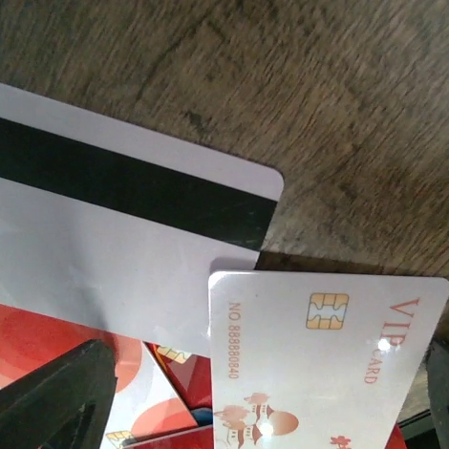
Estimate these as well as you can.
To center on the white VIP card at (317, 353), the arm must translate right.
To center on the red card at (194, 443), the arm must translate left.
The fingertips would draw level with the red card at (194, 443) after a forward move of 6 mm.
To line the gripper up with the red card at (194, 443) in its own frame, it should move 24 mm to the left and 40 mm down.
